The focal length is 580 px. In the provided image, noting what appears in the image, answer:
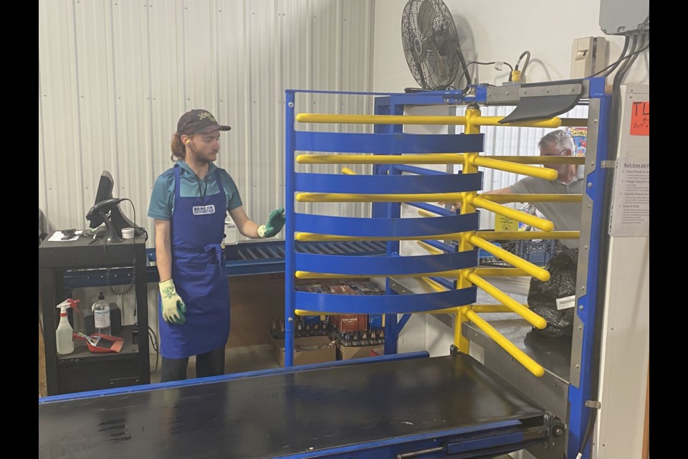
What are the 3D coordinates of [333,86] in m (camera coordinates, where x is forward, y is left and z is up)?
(4.73, 0.08, 1.16)

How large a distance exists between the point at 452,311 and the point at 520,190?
3.37 ft

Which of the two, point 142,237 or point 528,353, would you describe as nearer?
point 528,353

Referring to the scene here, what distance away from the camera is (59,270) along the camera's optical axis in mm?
3576

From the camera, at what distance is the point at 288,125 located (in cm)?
227

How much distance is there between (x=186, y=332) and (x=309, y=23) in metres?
2.58

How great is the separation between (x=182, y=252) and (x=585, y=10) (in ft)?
8.13

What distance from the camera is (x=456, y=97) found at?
2.49 meters

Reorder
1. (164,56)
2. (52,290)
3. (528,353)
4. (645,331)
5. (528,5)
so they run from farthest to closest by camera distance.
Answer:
(164,56) → (52,290) → (528,5) → (528,353) → (645,331)

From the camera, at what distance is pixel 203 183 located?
11.5 feet

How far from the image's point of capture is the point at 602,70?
2.16 metres

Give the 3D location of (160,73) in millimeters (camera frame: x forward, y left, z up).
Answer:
(4242, 1344, 1139)

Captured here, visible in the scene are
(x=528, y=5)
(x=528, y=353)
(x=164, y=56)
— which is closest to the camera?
(x=528, y=353)

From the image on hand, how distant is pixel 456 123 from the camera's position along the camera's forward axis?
240 cm

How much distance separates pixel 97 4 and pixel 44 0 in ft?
1.08

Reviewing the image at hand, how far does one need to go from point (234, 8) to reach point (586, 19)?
9.22ft

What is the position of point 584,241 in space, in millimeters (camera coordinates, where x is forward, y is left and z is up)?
(1747, -724, -36)

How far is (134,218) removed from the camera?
4262 millimetres

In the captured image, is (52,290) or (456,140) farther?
(52,290)

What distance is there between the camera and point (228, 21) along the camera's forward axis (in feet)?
14.3

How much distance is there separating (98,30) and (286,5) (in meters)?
1.39

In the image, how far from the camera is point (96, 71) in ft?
13.4
